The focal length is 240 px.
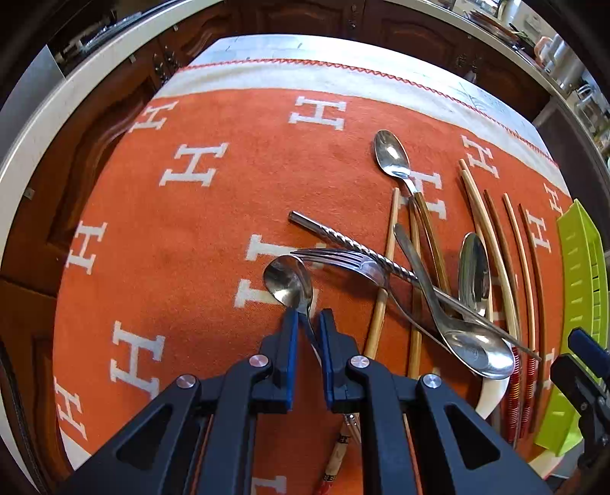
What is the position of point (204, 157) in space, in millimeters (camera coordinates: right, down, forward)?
(-76, -78, 158)

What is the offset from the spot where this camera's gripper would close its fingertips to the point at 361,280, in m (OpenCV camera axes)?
(0.034, -0.022, 0.004)

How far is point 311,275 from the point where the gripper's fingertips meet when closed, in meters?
0.026

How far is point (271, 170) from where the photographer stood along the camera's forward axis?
15.5 cm

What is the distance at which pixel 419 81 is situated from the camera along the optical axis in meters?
0.218

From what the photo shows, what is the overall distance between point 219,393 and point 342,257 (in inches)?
3.68

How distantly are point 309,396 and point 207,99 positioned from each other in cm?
26.6

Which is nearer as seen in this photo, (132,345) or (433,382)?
(433,382)

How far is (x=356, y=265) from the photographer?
12.8 centimetres

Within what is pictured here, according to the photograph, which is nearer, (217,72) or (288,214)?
(288,214)

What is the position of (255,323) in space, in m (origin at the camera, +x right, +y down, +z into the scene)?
(-0.027, 0.036, 0.125)

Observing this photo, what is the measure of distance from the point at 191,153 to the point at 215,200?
0.184ft

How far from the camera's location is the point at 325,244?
0.140m

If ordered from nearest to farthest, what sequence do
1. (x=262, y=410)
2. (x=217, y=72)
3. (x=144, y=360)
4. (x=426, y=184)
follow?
(x=262, y=410) < (x=144, y=360) < (x=426, y=184) < (x=217, y=72)

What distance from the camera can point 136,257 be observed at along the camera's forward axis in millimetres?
132

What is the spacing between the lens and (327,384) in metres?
0.075

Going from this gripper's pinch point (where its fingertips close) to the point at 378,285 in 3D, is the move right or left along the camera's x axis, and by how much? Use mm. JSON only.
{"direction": "right", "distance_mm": 43}

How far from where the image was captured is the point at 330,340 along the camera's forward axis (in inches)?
3.76

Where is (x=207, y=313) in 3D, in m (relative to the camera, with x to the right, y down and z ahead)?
(-0.055, 0.032, 0.125)

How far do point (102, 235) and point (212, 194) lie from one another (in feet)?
0.336

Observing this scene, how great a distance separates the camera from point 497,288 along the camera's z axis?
136mm

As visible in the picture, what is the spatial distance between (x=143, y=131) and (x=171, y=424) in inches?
9.68

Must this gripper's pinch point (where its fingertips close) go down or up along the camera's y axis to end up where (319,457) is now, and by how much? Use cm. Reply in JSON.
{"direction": "down", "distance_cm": 8.3}

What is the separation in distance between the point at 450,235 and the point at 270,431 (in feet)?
0.574

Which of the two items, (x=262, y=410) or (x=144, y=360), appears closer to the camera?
(x=262, y=410)

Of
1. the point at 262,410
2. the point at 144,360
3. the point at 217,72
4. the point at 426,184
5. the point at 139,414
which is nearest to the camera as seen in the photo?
the point at 139,414

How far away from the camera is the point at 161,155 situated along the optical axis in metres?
0.158
